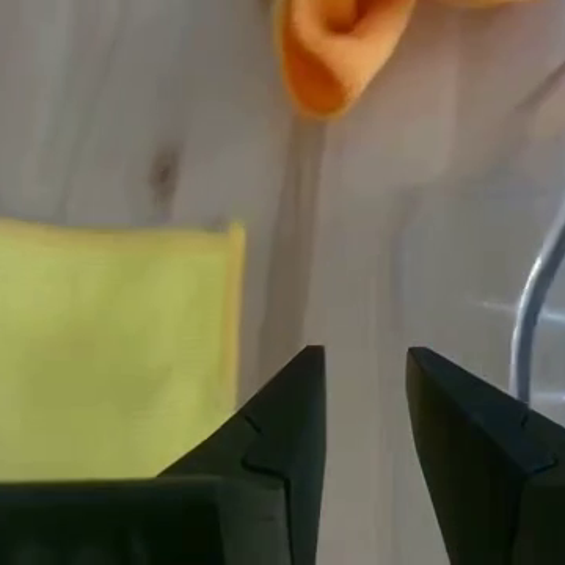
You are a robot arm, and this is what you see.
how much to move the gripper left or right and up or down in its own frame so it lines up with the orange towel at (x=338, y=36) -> Move the gripper 0.009 m left and 0.068 m up.
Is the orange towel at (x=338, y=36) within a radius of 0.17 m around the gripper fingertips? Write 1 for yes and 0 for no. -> 1
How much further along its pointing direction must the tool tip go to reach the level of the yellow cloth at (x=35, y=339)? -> I'd say 0.035 m.
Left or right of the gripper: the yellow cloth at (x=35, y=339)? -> Left.
